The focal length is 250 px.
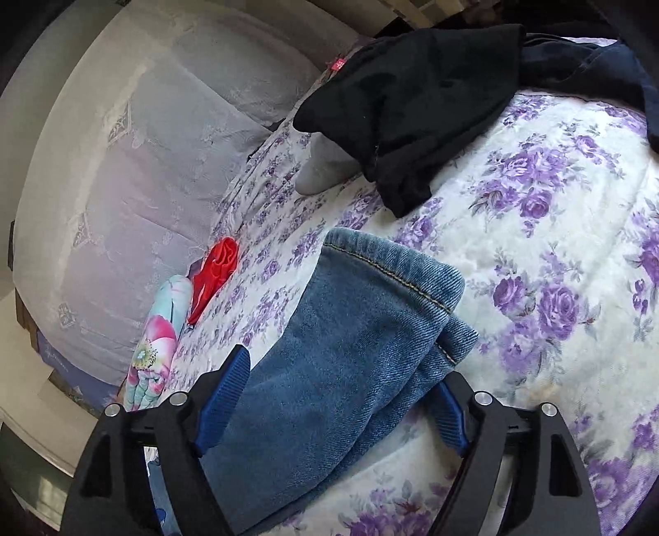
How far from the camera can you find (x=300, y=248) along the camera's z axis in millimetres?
289

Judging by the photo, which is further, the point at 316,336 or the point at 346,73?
the point at 346,73

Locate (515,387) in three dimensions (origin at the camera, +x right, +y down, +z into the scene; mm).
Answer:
(62, 36, 63)

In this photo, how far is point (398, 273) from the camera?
0.311 ft

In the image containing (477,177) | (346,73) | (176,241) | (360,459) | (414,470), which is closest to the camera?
(414,470)

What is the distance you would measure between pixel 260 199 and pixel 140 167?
0.467 metres

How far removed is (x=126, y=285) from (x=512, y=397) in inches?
42.77

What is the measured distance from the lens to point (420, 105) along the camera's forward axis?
0.600 ft

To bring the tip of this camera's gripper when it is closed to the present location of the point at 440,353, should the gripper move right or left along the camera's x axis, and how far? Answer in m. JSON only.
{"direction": "right", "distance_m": 0.036}

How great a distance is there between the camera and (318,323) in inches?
5.62

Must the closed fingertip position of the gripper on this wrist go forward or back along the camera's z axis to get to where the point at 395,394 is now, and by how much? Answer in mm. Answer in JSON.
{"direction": "back", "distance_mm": 45}

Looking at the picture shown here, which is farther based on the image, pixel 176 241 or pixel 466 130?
pixel 176 241

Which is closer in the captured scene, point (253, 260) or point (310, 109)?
point (310, 109)

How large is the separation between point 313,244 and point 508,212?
203 millimetres

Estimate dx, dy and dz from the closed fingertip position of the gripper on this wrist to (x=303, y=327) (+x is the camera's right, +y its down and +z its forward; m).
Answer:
(-0.018, -0.008, 0.026)

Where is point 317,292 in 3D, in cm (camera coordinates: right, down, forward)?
(-0.8, 0.7, 15.5)

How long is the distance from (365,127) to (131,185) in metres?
0.814

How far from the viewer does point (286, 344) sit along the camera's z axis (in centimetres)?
16.4

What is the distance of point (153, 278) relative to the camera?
0.778m

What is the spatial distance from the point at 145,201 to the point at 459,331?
90.8cm

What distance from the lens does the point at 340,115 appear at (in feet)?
0.656

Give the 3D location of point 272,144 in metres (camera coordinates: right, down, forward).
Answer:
(-0.154, -0.360, 0.590)

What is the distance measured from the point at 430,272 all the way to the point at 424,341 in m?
0.024

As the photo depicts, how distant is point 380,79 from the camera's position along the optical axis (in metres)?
0.185

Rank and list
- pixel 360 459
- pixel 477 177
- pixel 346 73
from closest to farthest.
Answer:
pixel 360 459
pixel 477 177
pixel 346 73

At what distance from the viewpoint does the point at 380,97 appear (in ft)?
0.621

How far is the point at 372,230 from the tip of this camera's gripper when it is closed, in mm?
105
